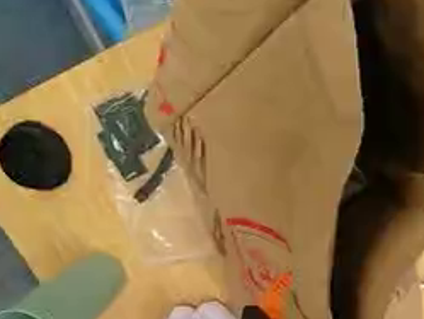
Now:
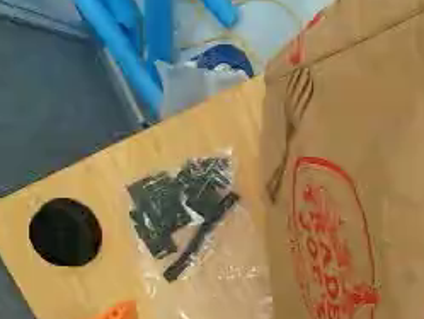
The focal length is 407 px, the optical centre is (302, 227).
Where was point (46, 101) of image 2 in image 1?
[4, 30]
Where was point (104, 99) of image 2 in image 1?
[65, 32]
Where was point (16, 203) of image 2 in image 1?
out of view
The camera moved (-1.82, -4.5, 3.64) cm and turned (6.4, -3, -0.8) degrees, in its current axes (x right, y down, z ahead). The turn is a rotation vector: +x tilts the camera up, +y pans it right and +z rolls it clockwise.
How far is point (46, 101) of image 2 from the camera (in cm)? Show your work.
Same point in image 1: (4, 30)
Lens distortion: small
Without the rotation = (4, 30) rotated by (-6.4, 3, 0.8) degrees = (50, 85)
Parallax in y = 85 − 101 = -16 px
Pixels from centre = 85 − 227 = -142 px
Depth = (focal length × move down − pixels from centre × move ahead) ÷ parallax = (407 × (-4.5) − (-142) × 3.64) ÷ (-16) = (-1831.5 − (-516.88)) ÷ (-16) = -1314.62 ÷ (-16) = 82.2 cm
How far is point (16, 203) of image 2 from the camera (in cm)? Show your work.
Same point in image 1: out of view, so can't triangulate
Depth by eye ≈ 53.3 cm
